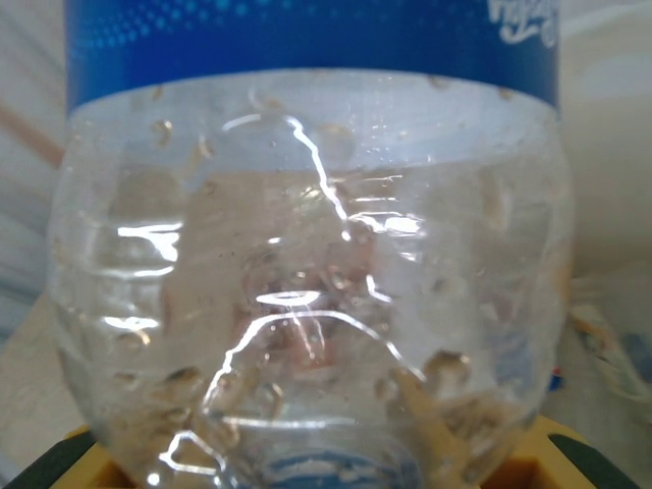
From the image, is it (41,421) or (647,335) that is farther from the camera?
(41,421)

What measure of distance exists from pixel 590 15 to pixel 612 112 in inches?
2.88

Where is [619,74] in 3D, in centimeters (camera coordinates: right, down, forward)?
(17.0, -9.6, 22.9)

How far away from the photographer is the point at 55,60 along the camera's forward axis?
64.2 cm

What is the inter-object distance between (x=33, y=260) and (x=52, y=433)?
316 mm

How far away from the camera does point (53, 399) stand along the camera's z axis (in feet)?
1.81

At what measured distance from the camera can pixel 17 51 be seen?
0.60 metres

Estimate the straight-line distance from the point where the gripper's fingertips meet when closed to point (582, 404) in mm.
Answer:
336

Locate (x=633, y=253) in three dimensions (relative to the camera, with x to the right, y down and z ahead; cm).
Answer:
(27.1, 1.0, 34.9)

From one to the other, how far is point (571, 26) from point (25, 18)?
2.378 feet

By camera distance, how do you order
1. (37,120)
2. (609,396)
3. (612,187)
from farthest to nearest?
(37,120), (609,396), (612,187)

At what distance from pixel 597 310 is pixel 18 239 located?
2.693 feet

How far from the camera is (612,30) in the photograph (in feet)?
0.68

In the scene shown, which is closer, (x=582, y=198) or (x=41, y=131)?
(x=582, y=198)

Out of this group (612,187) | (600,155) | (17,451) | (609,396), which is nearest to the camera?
(600,155)

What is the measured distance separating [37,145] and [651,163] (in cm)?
80.1

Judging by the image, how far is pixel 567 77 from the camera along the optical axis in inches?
8.88

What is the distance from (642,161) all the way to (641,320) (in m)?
0.15

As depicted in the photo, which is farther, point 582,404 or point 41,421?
point 41,421

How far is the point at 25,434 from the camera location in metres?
0.54

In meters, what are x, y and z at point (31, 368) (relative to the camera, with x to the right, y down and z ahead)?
(-0.433, 0.187, 0.589)

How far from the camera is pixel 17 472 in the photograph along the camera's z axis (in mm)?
517

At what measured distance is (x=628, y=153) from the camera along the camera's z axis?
275mm

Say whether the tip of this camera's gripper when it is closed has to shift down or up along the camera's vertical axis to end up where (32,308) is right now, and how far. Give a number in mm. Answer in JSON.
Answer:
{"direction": "down", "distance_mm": 73}

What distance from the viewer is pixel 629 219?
323mm

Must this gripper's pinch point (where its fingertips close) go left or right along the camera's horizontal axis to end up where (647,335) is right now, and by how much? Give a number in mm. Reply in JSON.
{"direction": "right", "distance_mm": 276}

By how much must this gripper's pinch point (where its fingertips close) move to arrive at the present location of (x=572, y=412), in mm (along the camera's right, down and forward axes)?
(206, 107, 237)
